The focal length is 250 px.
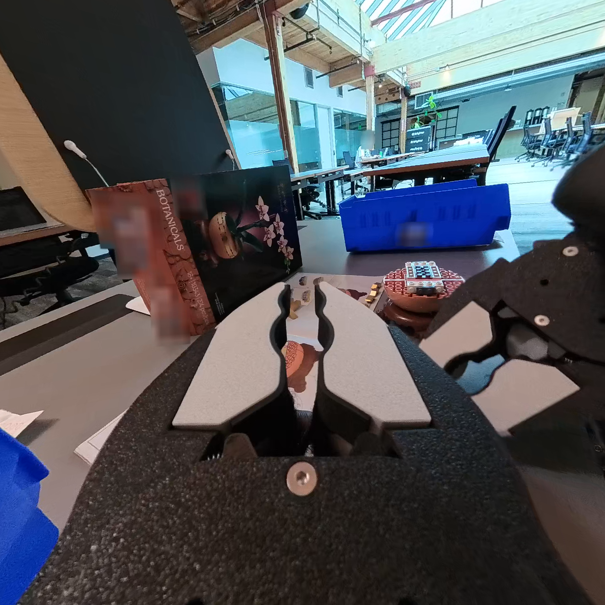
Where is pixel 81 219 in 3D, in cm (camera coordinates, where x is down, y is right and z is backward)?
(-10.2, -27.3, -31.3)

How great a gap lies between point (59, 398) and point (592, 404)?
427 millimetres

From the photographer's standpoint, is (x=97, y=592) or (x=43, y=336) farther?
(x=43, y=336)

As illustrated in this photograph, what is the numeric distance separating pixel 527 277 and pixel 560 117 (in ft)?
25.419

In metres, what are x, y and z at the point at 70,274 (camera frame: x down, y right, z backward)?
(-0.187, -1.579, -1.724)

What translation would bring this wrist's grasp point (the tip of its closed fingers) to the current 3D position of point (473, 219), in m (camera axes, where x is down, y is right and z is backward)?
(-0.137, 0.299, -0.301)

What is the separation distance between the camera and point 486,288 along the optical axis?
0.547 feet

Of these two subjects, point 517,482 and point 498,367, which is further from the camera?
point 498,367

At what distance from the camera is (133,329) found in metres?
0.386

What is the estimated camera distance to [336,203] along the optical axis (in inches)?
187.41

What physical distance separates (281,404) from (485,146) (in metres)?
3.084

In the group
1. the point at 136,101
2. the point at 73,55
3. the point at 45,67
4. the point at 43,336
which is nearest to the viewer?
the point at 45,67

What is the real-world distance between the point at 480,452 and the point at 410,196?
1.582 ft

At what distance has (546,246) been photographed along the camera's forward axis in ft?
0.494

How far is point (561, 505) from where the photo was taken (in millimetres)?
137

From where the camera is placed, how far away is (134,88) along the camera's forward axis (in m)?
0.372

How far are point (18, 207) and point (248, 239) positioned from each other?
2.514 m

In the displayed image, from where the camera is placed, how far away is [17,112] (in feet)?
0.908

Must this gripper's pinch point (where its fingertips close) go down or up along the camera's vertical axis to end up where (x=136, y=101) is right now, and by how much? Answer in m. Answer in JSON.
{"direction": "up", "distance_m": 0.286}

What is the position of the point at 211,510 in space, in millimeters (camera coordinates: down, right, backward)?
(37, -16, -46)

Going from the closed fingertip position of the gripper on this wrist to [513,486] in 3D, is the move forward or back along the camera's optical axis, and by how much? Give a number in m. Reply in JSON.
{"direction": "back", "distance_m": 0.093}

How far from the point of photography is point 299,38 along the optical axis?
4.763m

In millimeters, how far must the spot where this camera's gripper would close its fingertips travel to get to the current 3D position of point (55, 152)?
370

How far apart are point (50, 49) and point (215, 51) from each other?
18.334 ft

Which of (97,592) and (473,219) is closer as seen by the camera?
(97,592)

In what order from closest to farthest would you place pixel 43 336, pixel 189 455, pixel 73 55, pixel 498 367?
pixel 189 455
pixel 498 367
pixel 73 55
pixel 43 336

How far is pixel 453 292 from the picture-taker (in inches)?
7.00
